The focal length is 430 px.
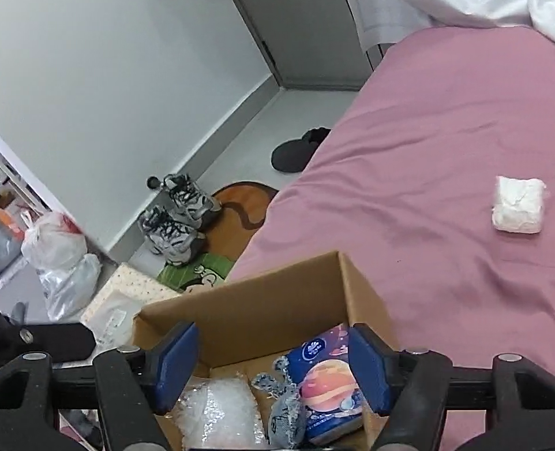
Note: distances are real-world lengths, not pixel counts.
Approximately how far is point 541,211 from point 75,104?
3.846 feet

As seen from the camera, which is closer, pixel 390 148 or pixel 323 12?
pixel 390 148

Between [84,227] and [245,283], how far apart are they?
1.094 meters

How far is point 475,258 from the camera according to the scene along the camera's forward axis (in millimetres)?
283

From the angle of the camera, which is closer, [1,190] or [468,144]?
[468,144]

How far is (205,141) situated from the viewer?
56.69 inches

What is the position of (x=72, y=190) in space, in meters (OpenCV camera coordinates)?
(-0.593, -0.101, 1.154)

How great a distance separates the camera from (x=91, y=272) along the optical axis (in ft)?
4.031

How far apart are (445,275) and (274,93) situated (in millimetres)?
1434

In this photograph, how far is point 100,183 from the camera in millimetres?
1212

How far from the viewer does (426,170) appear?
0.377 metres

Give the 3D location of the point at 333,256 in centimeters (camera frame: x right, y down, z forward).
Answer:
(3.2, 1.8, 24.5)

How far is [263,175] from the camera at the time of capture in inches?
51.05

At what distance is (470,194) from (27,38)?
3.724 ft

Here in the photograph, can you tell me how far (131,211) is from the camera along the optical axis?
51.49 inches

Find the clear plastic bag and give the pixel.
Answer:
(217,415)

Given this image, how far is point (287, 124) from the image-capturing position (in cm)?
143.2

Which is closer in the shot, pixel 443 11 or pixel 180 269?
pixel 443 11
